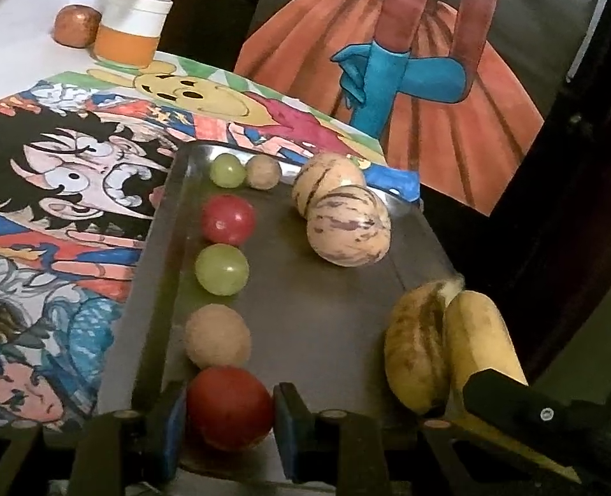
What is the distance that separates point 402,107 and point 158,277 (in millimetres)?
756

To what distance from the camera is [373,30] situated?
2.585 ft

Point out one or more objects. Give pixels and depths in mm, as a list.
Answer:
- steel tray (352, 341): 242 mm

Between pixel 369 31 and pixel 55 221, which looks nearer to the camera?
pixel 55 221

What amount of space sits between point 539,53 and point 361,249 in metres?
0.775

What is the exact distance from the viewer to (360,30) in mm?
789

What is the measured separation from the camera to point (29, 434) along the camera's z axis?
7.8 centimetres

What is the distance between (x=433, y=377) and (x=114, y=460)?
6.41 inches

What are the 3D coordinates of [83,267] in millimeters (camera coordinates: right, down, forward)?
(-102, 8, 202)

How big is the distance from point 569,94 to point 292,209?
79.5 centimetres

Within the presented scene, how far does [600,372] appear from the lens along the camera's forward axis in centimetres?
72.8

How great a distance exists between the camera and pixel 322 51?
811 mm

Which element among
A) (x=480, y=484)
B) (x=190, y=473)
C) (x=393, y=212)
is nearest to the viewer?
(x=480, y=484)

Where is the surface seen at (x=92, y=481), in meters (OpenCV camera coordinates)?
(-0.035, 0.040, 0.067)

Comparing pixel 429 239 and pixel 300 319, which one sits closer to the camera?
pixel 300 319

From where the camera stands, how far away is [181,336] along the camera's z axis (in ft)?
0.635

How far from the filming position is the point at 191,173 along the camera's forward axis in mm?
321

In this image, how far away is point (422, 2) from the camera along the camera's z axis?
29.85 inches
